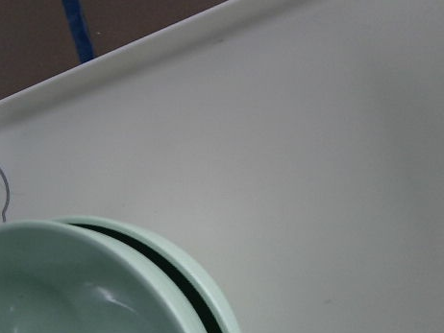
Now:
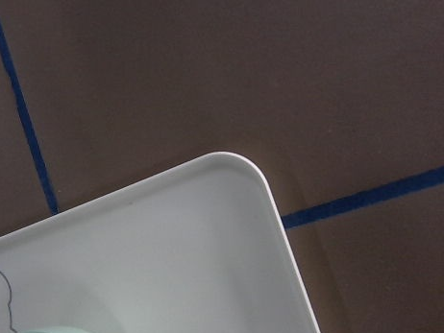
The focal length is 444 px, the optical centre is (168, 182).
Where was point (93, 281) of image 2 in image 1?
[147, 168]
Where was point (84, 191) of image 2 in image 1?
[139, 29]
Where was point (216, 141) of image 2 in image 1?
out of view
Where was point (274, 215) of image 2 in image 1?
out of view
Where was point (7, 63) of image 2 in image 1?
out of view
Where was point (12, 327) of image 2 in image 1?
hidden
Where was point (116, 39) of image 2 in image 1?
out of view
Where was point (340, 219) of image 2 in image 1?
out of view
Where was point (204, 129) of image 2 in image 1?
out of view
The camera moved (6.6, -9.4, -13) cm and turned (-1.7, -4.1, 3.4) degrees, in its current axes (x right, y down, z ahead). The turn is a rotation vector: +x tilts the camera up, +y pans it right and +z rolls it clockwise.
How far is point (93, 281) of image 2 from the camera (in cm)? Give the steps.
In image 1: (147, 168)
Lens distortion: small
Without the rotation = (147, 168) rotated by (1.7, 4.1, -3.4) degrees = (178, 155)
Disparity in y = 155 - 281 = -126 px
Pixels from centre = 155 - 182 = -27 px
Depth = (focal length · move down - pixels from centre · move ahead) / disparity = (444 · (-9.4) - (-27) · (-13)) / (-126) = (-4173.6 - 351) / (-126) = -4524.6 / (-126) = 35.9 cm
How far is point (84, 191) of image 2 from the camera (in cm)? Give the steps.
In image 1: (139, 29)
Lens distortion: small
Without the rotation = (139, 29) rotated by (1.7, 4.1, -3.4) degrees = (161, 16)
Disparity in y = 16 - 191 = -175 px
Pixels from centre = 16 - 182 = -166 px
Depth = (focal length · move down - pixels from centre · move ahead) / disparity = (444 · (-9.4) - (-166) · (-13)) / (-175) = (-4173.6 - 2158) / (-175) = -6331.6 / (-175) = 36.2 cm
